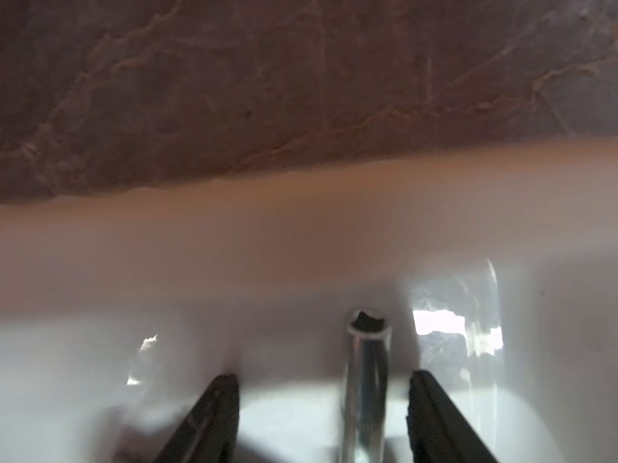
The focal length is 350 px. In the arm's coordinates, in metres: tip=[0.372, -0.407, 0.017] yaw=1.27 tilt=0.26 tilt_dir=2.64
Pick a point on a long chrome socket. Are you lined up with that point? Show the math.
Long chrome socket: at (364, 400)
Going straight down, the gripper lands at: (322, 386)
Offset right in the image ≈ 0.011 m
Offset up in the image ≈ -0.001 m
Image right, in the arm's axes = (cos(yaw), sin(yaw)) = (cos(1.27), sin(1.27)) = (0.296, 0.955)
Image up, in the arm's axes = (-sin(yaw), cos(yaw)) = (-0.955, 0.296)
Move = offset right × image right + offset up × image up = 0.011 × (0.296, 0.955) + (-0.001) × (-0.955, 0.296) = (0.004, 0.010) m
New position = tip + move = (0.372, -0.407) + (0.004, 0.010) = (0.376, -0.397) m
Length of the move = √(0.004² + 0.010²) = 0.011 m
Lined up (within 0.02 m)? 0.011 < 0.02, so yes
